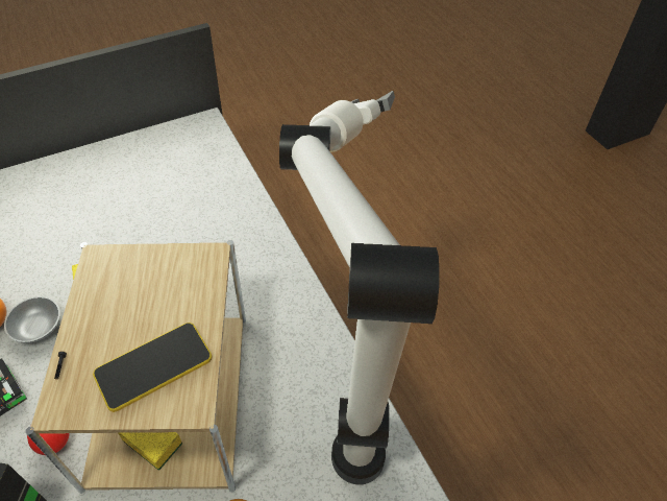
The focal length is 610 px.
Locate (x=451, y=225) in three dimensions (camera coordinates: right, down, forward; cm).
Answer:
(46.6, -9.7, 243.8)

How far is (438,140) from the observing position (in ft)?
9.083

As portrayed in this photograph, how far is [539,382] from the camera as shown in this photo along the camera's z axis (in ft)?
6.595

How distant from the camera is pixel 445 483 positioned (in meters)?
1.791

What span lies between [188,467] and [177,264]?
329 mm

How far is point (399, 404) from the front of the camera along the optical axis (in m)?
1.945

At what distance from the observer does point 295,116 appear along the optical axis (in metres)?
2.863

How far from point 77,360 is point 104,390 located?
0.073m

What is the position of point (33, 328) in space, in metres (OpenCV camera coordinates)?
(-0.577, 0.149, 1.136)

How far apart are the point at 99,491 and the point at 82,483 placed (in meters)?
0.029

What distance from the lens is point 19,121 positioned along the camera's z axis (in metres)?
1.358

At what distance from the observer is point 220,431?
101.1 centimetres

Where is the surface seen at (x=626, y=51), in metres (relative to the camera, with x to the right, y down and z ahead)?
(1.157, -0.786, 2.480)

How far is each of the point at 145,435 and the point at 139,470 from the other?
0.057 m

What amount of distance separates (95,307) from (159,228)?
43.6cm

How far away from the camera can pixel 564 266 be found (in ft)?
7.611

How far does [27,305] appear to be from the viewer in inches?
45.34

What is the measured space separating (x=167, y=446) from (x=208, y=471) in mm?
79
